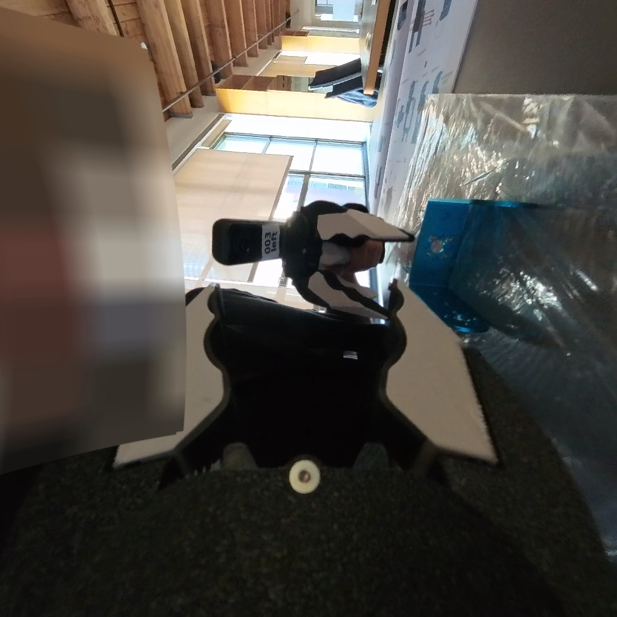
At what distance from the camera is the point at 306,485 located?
5.2 cm

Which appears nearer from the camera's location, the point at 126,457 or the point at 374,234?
the point at 126,457

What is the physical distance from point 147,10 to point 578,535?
5.22 m

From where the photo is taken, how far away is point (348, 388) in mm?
294

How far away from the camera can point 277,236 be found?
0.31 meters

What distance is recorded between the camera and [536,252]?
0.11m

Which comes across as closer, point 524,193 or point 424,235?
point 524,193

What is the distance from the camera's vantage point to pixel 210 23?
4.51m

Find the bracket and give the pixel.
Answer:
[440,257]

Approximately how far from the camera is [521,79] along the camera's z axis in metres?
0.13

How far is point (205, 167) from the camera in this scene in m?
3.25

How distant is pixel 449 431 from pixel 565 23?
0.16 m

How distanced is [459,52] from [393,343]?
234 millimetres

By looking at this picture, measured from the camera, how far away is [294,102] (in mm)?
4062

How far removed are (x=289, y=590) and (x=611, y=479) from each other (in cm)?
9.3

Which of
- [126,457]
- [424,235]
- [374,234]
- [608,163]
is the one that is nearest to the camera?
[126,457]

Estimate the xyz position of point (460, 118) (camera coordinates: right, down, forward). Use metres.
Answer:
(0.105, -0.131, 0.183)

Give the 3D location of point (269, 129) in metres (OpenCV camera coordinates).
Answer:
(-0.636, -2.931, 4.327)
